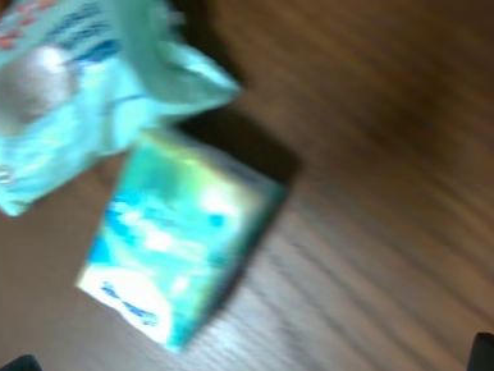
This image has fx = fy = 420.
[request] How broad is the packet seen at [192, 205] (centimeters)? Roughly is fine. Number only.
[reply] 5
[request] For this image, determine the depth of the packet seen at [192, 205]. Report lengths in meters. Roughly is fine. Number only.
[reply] 0.14
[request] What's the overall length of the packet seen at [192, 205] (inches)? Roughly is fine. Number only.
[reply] 3
